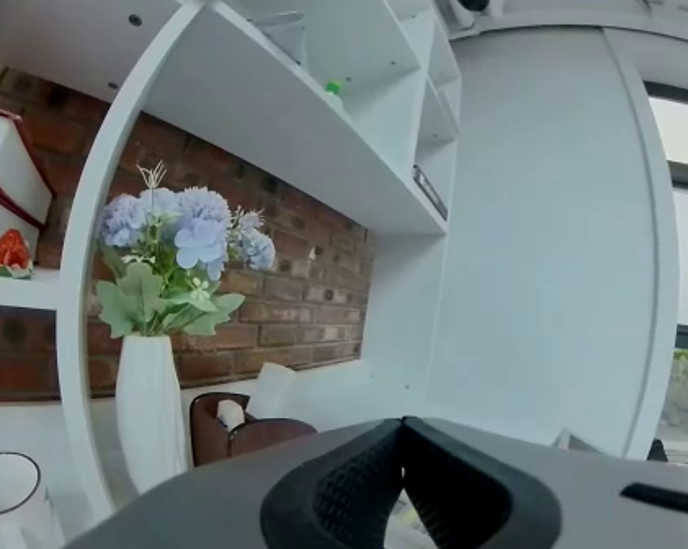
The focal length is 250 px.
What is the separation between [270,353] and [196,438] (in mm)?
338

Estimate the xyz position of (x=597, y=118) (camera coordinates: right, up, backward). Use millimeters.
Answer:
(729, 517, -445)

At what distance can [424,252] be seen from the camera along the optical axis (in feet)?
2.319

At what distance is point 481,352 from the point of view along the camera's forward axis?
56.6cm

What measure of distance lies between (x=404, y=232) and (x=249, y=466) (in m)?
0.742

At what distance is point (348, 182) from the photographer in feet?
1.597

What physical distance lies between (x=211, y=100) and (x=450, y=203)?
62.8 cm

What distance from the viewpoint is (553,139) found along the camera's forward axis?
52.6 centimetres

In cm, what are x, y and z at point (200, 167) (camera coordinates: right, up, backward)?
(-28.2, 20.7, -44.8)

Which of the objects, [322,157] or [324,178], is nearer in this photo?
[322,157]

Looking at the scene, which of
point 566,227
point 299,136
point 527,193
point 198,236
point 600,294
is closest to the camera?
point 198,236

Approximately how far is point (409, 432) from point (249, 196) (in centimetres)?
55.9

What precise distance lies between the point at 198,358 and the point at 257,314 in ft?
0.529

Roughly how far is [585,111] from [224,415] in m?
1.126

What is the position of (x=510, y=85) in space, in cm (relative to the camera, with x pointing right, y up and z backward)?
(52.8, 67.8, -62.1)

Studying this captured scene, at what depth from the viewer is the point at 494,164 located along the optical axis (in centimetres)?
62.4

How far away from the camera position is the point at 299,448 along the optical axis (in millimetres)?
76

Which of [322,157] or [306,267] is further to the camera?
[306,267]

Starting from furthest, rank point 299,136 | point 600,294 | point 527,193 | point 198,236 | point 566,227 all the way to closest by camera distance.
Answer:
point 527,193 → point 566,227 → point 600,294 → point 299,136 → point 198,236

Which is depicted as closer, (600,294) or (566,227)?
(600,294)

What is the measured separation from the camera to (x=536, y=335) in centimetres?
48.9

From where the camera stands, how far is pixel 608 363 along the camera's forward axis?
36.3cm

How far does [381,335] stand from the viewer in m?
0.748
